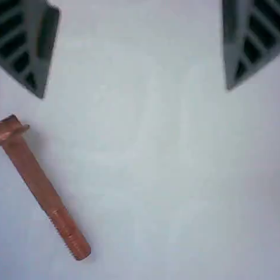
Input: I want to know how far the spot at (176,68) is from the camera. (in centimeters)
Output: The depth is 31.1cm.
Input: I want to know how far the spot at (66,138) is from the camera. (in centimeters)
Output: The depth is 28.8cm.
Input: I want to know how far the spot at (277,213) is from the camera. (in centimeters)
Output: The depth is 28.4cm.
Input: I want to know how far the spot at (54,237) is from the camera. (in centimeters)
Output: The depth is 26.7cm.
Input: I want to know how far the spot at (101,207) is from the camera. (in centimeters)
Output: The depth is 27.5cm.
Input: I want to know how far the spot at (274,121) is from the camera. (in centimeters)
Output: The depth is 30.4cm.
